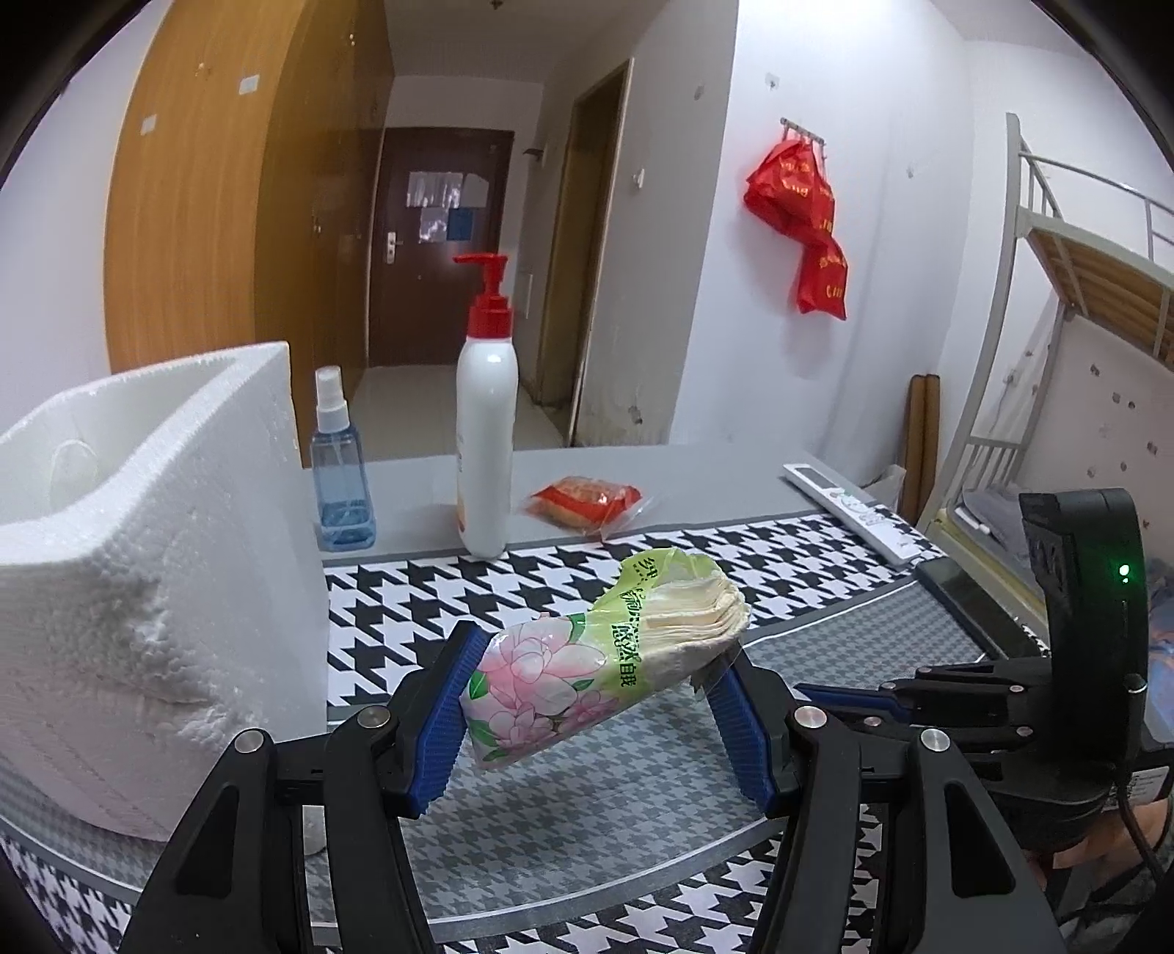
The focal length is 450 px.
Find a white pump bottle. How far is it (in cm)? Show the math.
Location: (485, 426)
Edge pixels: (456, 406), (516, 406)
Span in the image = 516 - 456 = 60 px
Real span: about 3.6 cm
Distance = focal length * real span / span in the image = 450 * 3.6 / 60 = 27.0 cm
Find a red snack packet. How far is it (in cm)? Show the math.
Location: (588, 503)
Edge pixels: (530, 497), (628, 513)
Span in the image = sqrt((628 - 530)^2 + (513 - 497)^2) = 99 px
Real span: about 7.9 cm
Distance = focal length * real span / span in the image = 450 * 7.9 / 99 = 35.9 cm
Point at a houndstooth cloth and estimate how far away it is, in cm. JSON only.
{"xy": [808, 573], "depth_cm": 34.1}
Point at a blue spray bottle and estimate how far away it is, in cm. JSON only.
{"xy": [340, 478], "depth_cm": 27.0}
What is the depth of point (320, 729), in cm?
15.9
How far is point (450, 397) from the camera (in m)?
2.81
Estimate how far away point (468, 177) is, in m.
2.72
